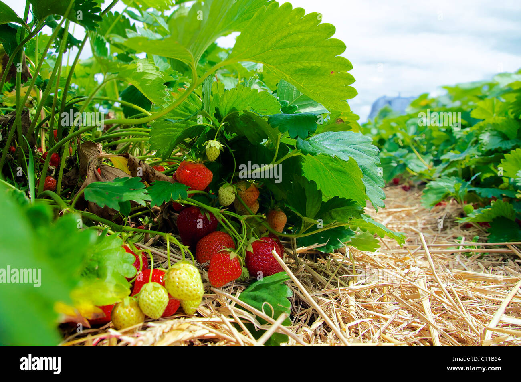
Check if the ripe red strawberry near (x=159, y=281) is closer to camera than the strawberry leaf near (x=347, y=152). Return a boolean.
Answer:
true
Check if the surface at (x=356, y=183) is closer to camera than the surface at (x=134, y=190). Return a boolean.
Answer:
false
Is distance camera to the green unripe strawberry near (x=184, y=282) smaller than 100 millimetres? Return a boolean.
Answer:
false
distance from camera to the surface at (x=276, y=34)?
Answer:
approx. 308 millimetres
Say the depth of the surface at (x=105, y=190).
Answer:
approx. 297 millimetres
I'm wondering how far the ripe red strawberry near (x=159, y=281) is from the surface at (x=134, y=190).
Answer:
approx. 68 millimetres
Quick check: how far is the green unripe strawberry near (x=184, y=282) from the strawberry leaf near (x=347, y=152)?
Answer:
approx. 167 millimetres
